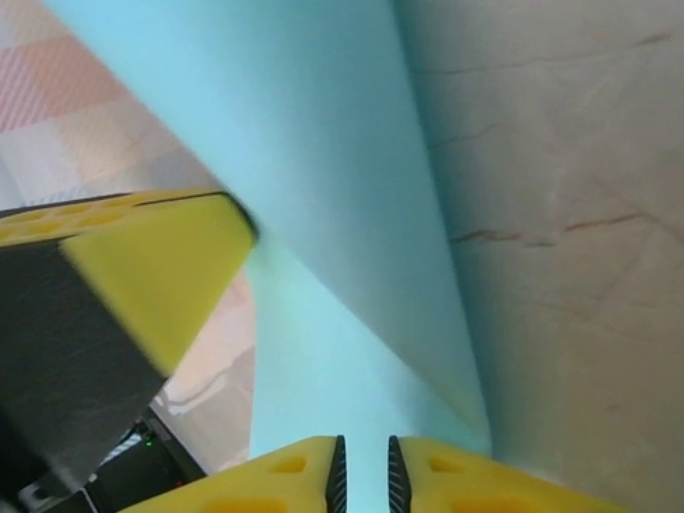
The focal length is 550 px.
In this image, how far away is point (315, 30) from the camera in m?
0.08

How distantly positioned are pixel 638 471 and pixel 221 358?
17.9 cm

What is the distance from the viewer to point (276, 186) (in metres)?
0.10

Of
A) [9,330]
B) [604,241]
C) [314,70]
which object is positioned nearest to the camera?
[604,241]

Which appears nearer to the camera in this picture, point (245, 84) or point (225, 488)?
point (225, 488)

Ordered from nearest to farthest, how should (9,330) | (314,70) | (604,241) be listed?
(604,241) < (314,70) < (9,330)

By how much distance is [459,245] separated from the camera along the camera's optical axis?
0.263 ft

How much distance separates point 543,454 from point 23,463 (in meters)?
0.11

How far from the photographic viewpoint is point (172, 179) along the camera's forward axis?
0.17m

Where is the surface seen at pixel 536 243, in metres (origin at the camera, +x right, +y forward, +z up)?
(0.025, 0.069, 0.002)

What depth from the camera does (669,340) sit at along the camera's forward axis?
0.194ft

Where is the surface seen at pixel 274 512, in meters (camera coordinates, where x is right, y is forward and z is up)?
(-0.008, 0.068, -0.032)

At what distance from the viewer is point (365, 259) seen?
0.308ft

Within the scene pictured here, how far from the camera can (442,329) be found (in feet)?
0.29

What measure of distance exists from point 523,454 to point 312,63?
2.80 inches

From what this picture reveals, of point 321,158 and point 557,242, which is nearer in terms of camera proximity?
point 557,242

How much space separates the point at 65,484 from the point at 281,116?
0.309 ft

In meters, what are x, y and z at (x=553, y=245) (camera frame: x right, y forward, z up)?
(0.026, 0.066, 0.001)

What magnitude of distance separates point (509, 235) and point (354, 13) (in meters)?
0.04

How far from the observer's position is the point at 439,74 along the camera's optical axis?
0.07m

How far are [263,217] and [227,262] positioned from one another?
0.02 metres

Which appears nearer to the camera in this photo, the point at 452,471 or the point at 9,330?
the point at 452,471

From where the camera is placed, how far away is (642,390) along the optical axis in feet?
0.21
